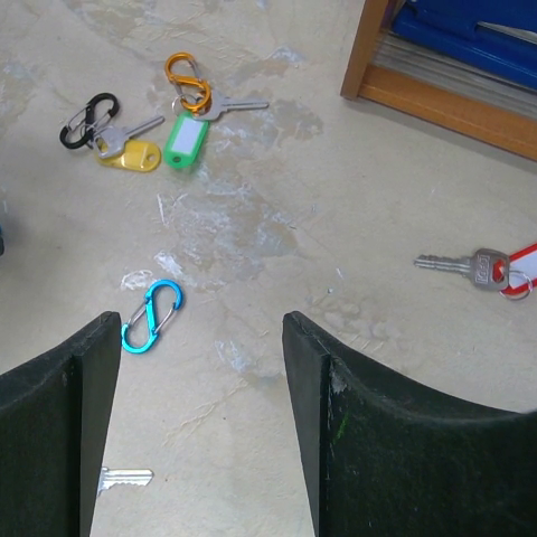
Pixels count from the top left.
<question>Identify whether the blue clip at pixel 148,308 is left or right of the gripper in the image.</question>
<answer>Left</answer>
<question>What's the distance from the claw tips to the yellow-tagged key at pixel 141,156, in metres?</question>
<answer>About 0.188 m</answer>
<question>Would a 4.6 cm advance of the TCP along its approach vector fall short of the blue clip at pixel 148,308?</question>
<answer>Yes</answer>
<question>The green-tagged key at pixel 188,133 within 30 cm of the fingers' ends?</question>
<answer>Yes</answer>
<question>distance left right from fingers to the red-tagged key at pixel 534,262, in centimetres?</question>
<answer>Right: 19.6 cm</answer>
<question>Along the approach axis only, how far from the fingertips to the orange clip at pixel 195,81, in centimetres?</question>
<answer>About 21.5 cm</answer>
